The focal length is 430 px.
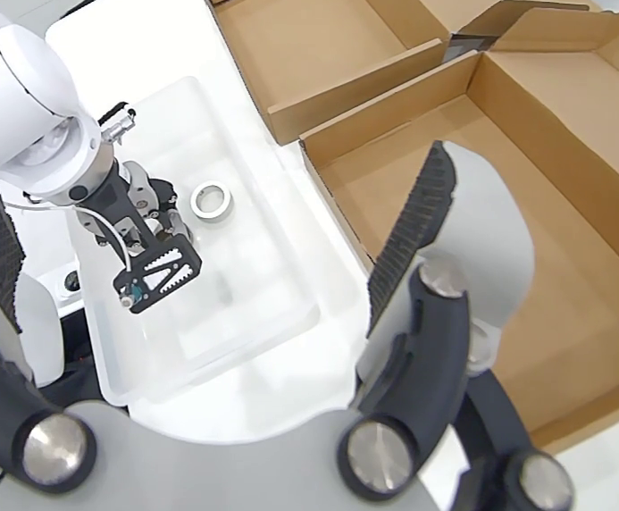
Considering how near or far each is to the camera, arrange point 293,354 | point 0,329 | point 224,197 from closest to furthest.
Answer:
point 0,329
point 293,354
point 224,197

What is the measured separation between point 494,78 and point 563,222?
160 mm

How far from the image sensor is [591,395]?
41.1cm

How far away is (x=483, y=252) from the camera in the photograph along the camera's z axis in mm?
86

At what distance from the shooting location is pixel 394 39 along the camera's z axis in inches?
21.62

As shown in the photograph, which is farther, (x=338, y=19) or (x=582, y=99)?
(x=338, y=19)

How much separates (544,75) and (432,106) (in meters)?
0.115

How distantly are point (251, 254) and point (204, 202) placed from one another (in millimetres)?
92

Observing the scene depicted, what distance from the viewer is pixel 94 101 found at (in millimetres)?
589

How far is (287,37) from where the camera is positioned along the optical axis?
1.876 ft

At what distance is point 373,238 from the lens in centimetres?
47.0

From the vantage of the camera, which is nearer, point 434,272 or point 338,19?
point 434,272

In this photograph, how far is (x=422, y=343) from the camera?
7.7 cm

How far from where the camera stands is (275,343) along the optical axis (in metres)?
0.455

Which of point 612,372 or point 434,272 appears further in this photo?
point 612,372

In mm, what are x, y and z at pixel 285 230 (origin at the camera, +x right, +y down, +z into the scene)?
(-30, -28, 489)

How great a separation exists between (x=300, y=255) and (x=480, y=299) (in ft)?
1.289

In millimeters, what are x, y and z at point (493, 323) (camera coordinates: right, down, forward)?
(33, 12, 90)

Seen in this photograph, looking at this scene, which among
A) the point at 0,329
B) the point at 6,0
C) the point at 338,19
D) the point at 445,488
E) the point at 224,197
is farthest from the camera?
the point at 6,0

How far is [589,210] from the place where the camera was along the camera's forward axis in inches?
17.48

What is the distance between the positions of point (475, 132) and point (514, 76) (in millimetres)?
74

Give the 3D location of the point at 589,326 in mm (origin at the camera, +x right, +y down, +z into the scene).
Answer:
(239, 59, 426)

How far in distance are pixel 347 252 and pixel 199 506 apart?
0.416m
